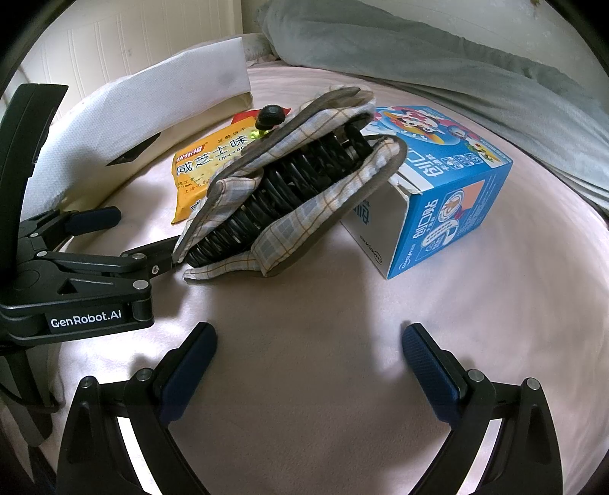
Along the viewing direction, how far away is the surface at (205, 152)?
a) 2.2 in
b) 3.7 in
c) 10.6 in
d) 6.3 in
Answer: d)
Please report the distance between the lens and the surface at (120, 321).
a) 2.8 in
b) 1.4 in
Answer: a)
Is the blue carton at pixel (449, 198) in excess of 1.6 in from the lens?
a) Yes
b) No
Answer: a)
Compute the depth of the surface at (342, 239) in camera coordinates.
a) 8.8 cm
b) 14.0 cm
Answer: b)
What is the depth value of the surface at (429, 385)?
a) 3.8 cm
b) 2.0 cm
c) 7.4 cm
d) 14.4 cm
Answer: c)
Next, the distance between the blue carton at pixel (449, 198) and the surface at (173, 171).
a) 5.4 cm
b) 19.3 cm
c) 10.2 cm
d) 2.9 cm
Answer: b)
